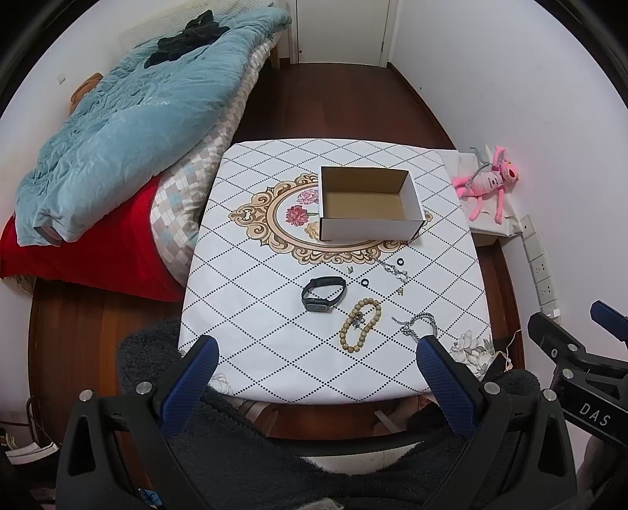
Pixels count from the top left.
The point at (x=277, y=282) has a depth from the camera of 40 cm.
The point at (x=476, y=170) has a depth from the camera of 83 cm.
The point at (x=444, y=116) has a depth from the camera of 111 cm.
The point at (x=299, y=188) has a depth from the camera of 48 cm.
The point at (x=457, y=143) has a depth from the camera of 105 cm.
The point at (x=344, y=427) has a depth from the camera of 66 cm.
